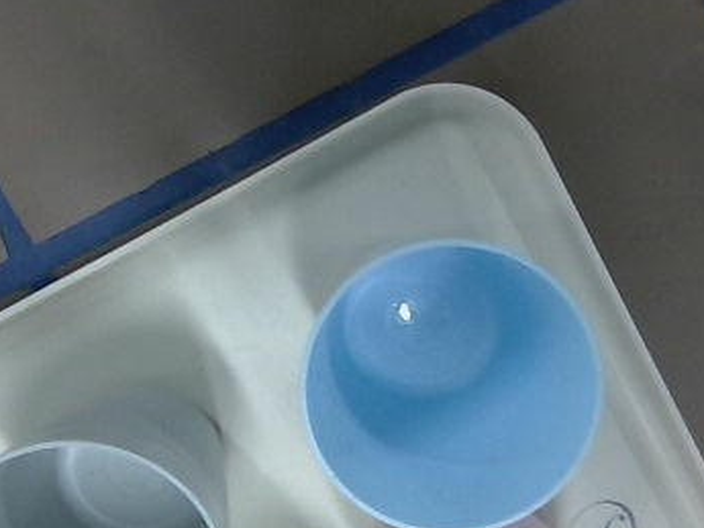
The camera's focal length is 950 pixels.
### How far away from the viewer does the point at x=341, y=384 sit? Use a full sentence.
The point at x=341, y=384 sits 28.8 cm from the camera.

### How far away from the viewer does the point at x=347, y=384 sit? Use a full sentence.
The point at x=347, y=384 sits 29.4 cm from the camera.

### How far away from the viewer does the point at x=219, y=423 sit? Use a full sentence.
The point at x=219, y=423 sits 32.4 cm from the camera.

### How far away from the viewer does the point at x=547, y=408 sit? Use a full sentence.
The point at x=547, y=408 sits 26.5 cm from the camera.

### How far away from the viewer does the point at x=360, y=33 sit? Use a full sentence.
The point at x=360, y=33 sits 30.7 cm from the camera.

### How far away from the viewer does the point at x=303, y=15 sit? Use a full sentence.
The point at x=303, y=15 sits 30.5 cm from the camera.

